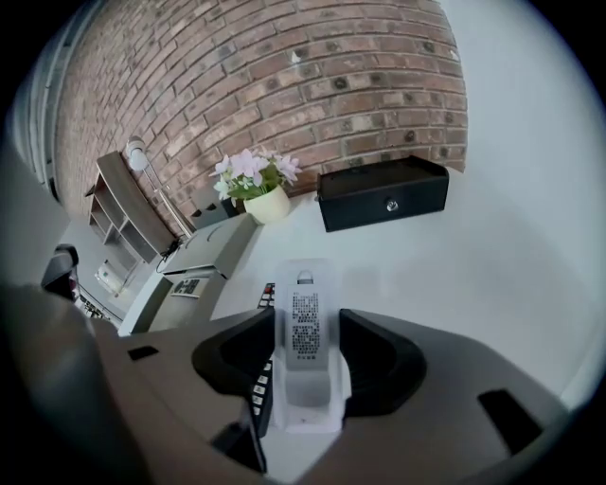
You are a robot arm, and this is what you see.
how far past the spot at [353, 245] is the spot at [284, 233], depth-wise About 3.6 inches.
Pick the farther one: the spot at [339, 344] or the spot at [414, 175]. The spot at [414, 175].
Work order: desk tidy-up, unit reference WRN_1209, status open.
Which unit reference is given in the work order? The unit reference is WRN_1209.
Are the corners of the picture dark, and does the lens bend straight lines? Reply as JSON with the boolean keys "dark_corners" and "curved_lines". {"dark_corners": true, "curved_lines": true}
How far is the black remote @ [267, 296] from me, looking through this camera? About 7.4 inches.
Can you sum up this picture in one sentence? A gripper holds a white plastic item with a printed label above a white desk, with a potted plant with pink flowers, a black box and a brick wall behind it.
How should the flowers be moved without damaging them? Lift by the pot, not the petals.
